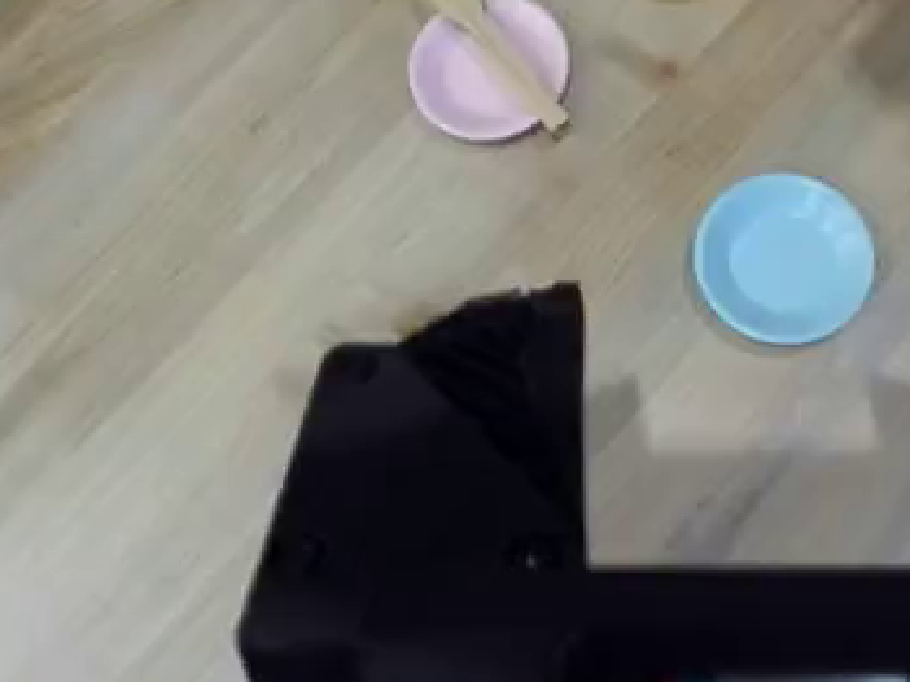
Would you mind estimating how wide the light blue plate at column 781, row 250 is? (in centimeters) -> 8.0
depth from camera for the pink plate at column 465, row 99
(in centimeters) -> 46.6
